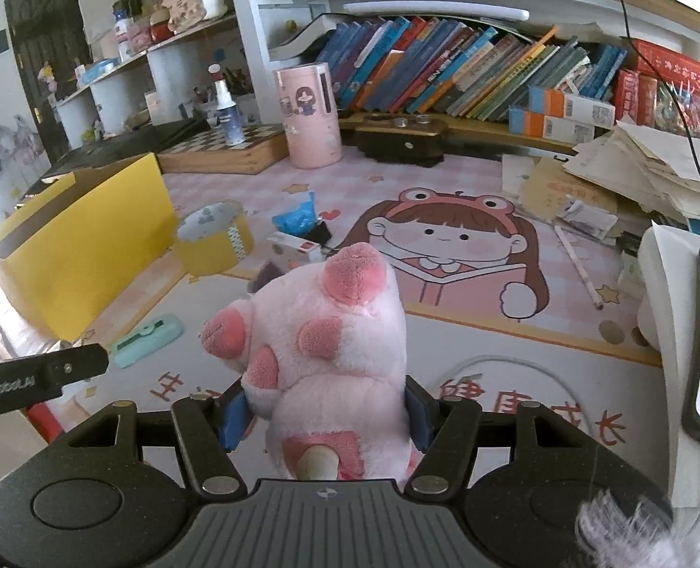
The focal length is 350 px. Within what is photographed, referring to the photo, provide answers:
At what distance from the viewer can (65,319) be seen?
0.270m

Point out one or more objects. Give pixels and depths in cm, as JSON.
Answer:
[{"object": "wooden chessboard box", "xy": [224, 150], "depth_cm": 53.9}, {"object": "pink plush toy", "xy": [329, 324], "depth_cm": 10.8}]

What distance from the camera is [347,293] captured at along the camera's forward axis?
11.2cm

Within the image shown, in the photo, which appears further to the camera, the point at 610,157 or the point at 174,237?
the point at 610,157

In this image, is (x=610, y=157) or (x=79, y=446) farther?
(x=610, y=157)

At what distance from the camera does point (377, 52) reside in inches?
21.37

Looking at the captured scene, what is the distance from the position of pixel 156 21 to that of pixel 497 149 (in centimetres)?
83.8

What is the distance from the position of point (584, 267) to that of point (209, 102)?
925 millimetres

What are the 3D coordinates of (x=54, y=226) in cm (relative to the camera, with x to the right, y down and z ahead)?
(-27.5, -5.8, 24.5)

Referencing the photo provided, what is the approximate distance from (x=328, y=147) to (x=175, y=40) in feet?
1.891

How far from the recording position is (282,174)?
0.523 m

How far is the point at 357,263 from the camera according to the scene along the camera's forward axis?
0.370 feet

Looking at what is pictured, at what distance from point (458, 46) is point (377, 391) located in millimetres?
591

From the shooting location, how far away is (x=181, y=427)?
73mm

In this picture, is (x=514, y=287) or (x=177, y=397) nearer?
(x=177, y=397)

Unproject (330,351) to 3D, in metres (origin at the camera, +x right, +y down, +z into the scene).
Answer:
(-0.006, 0.020, 0.107)

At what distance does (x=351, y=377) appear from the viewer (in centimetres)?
10.7

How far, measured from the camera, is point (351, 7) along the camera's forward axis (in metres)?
0.465
